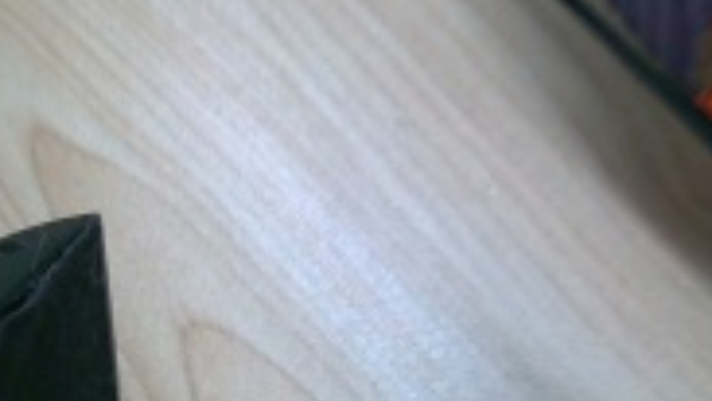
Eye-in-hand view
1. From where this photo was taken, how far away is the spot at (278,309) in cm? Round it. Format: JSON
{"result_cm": 16}
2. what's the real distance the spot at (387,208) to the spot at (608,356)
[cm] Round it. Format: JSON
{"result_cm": 5}
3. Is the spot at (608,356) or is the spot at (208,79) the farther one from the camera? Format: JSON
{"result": "spot at (208,79)"}
